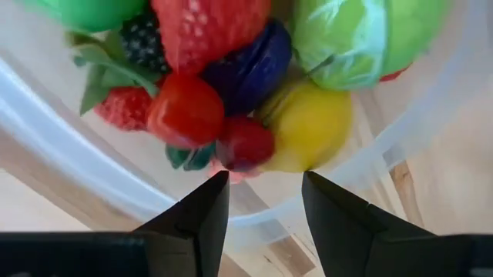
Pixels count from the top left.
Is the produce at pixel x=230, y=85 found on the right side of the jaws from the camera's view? no
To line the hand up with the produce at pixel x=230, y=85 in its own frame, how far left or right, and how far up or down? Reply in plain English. Aligning the claw with the produce at pixel x=230, y=85 in the gripper's frame takes 1.7 cm left and 4.2 cm up.
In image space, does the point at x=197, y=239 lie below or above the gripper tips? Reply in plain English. In the 2D image, the point at x=197, y=239 is below the gripper tips.
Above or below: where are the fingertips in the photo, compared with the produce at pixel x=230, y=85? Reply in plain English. In the photo, the fingertips are below the produce at pixel x=230, y=85.
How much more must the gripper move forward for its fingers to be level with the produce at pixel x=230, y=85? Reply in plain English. The along-axis distance from the fingertips to the produce at pixel x=230, y=85 works out to 0.6 cm.
